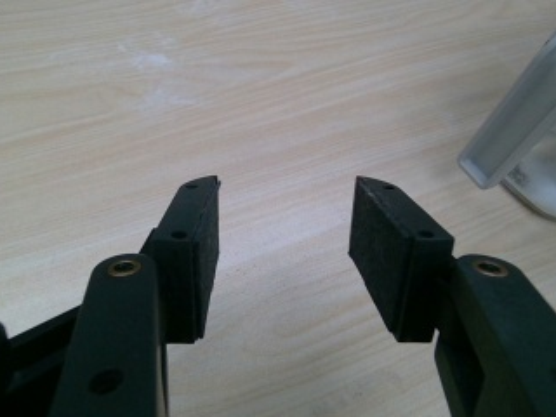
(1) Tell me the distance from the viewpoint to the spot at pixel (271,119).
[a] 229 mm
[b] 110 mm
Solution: [a] 229 mm
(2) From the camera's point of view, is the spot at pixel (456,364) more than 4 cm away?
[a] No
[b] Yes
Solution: [b] Yes
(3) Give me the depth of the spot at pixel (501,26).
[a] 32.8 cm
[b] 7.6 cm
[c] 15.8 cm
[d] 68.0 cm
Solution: [a] 32.8 cm
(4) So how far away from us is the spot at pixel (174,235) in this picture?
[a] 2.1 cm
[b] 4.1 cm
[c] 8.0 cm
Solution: [c] 8.0 cm
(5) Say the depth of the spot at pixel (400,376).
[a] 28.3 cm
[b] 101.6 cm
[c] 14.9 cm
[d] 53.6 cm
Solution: [c] 14.9 cm
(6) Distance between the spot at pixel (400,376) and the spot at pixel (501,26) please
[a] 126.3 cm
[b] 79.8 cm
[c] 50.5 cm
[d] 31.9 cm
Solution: [d] 31.9 cm
